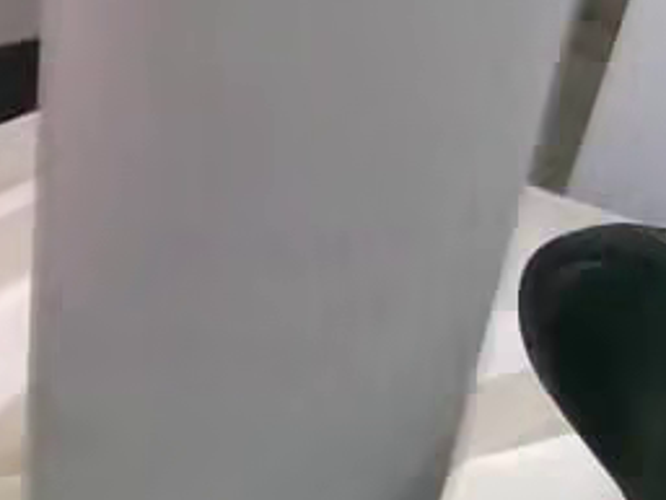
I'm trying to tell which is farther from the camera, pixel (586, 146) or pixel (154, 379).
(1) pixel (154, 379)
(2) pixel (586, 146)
(2) pixel (586, 146)
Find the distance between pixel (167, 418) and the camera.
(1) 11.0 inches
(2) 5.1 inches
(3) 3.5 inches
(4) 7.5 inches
(3) 3.5 inches
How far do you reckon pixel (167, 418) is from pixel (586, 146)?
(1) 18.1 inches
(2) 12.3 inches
(1) 18.1 inches
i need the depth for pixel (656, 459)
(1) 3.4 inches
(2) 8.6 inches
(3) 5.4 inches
(1) 3.4 inches
